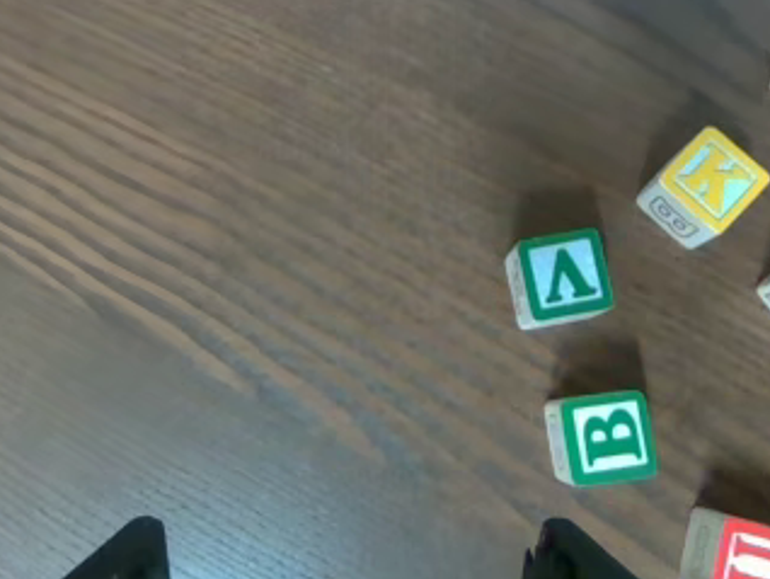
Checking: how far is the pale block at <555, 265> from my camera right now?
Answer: 28.5 centimeters.
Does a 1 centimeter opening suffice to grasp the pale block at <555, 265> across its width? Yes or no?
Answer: No.
